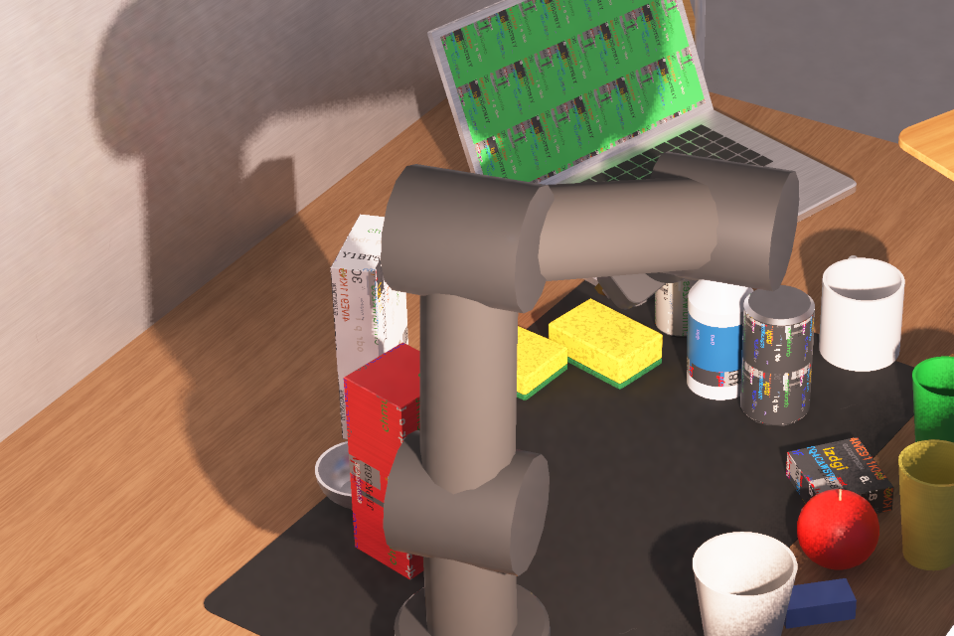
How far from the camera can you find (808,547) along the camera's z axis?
2.294m

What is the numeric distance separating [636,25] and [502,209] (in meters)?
0.971

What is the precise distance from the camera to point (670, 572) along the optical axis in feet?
7.605

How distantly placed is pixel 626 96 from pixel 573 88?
0.074m

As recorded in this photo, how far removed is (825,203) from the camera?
2.810 m

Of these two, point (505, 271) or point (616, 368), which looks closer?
point (505, 271)

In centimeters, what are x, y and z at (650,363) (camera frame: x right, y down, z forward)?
(16.9, 4.4, 256.9)

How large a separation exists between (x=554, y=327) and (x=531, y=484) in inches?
19.00

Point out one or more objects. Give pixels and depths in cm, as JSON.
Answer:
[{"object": "block", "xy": [820, 603], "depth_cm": 224.8}, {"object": "sponge", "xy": [607, 343], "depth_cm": 255.5}]

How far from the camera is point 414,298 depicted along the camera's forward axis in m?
2.695

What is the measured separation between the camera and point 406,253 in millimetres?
2001

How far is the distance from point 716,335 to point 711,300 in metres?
0.035

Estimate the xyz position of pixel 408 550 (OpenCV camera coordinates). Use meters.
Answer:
(-0.055, 0.189, 2.140)

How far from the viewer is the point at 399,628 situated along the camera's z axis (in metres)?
2.213

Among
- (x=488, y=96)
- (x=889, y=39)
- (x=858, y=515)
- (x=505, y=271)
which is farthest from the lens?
(x=889, y=39)

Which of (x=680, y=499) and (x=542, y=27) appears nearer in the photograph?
(x=680, y=499)

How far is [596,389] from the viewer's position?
2.552m

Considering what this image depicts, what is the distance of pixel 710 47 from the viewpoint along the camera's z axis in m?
5.032
